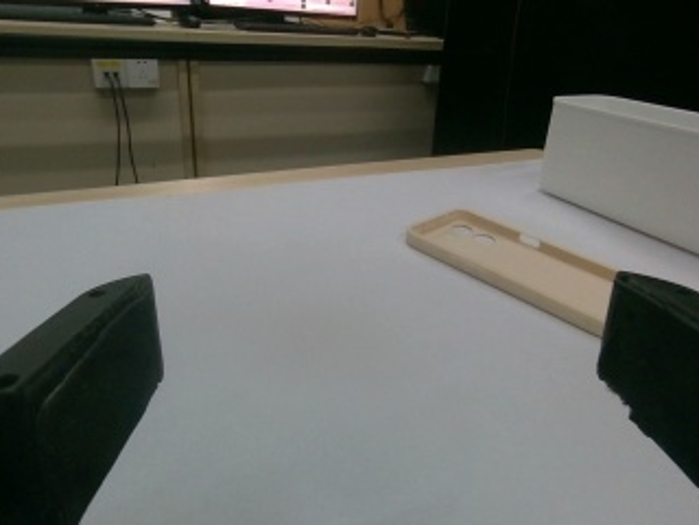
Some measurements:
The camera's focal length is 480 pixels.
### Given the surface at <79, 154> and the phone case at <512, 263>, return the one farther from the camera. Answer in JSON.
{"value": "surface at <79, 154>"}

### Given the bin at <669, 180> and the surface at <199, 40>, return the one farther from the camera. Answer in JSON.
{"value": "surface at <199, 40>"}

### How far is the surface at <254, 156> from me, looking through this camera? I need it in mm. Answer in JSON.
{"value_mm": 1600}

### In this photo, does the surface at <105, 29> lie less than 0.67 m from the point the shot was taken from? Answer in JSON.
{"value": false}

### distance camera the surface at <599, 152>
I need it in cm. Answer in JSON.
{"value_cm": 44.1}

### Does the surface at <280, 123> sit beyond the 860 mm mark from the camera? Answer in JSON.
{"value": true}

